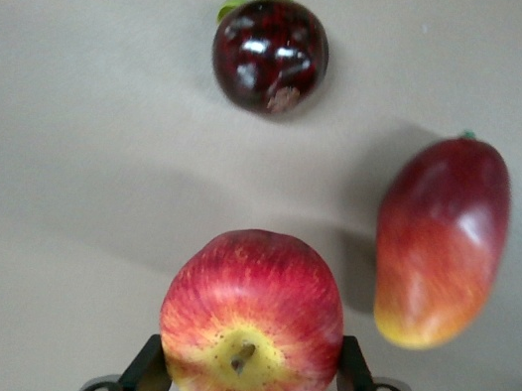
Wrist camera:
I'd like the distance from the camera to the mango. No need to be exact. Tell me briefly.
19 centimetres.

Give the depth of the apple relative to the camera. No need to be exact. Answer in a sentence.
That's 13 centimetres.

How far does the mango extend at its longest? No need to be exact. Tell me briefly.
Roughly 11 centimetres at its longest.

